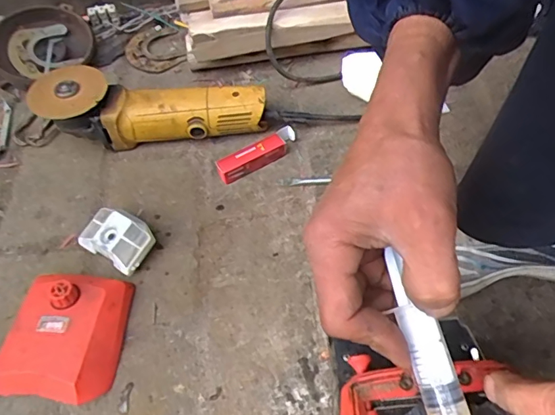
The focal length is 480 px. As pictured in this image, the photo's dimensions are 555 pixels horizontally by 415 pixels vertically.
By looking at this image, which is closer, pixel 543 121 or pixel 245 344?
pixel 543 121

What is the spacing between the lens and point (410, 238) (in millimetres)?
228

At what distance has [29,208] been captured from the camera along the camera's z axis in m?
0.60

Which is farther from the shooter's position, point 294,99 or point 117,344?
point 294,99

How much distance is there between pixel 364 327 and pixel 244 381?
0.24 meters

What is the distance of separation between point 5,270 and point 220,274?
0.25 metres

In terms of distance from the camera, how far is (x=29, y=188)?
2.028ft

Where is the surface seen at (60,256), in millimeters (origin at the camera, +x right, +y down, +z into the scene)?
(-251, 57, 555)

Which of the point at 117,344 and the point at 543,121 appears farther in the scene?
the point at 117,344

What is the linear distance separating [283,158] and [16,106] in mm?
426

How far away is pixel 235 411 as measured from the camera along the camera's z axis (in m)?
0.44

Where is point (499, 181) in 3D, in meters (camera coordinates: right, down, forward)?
(0.154, -0.018, 0.334)

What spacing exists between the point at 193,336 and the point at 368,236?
0.29 m

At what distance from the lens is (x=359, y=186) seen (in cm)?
24.4

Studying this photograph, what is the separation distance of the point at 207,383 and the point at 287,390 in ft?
0.25

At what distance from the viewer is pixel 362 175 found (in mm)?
245

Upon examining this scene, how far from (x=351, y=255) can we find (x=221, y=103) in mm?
397

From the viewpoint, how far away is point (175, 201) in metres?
0.59

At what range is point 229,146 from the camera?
63.4 cm

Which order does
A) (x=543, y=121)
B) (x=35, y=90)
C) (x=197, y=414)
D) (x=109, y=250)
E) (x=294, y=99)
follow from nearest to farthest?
(x=543, y=121)
(x=197, y=414)
(x=109, y=250)
(x=35, y=90)
(x=294, y=99)

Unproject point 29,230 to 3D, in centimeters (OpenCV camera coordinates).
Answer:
(-29.9, 2.7, 57.8)

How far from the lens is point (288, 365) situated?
1.510 ft

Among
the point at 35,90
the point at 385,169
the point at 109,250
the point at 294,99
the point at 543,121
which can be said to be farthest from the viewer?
the point at 294,99
